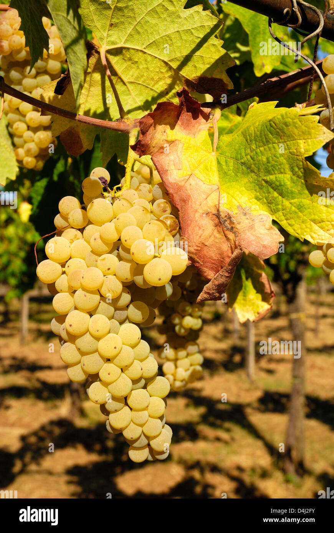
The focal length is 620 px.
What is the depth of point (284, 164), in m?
0.360
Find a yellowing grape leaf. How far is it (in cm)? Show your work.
Pixel: (201, 192)
Endpoints: (158, 104), (236, 264)
Span in pixels = √((236 - 158)² + (264 - 104)²) = 178 px
Real span ≈ 10.4 cm
Depth = focal length · real span / span in pixels = 620 · 10.4 / 178 = 36.2 cm
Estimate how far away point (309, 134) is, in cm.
34.7
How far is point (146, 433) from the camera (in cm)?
37.6
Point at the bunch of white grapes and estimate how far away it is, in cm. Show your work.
Pixel: (117, 299)
Endpoints: (104, 169), (132, 459)
Span in pixels = √((132 - 104)² + (459 - 169)²) = 291 px
Real span ≈ 17.4 cm
Depth = focal length · real span / span in pixels = 620 · 17.4 / 291 = 37.1 cm
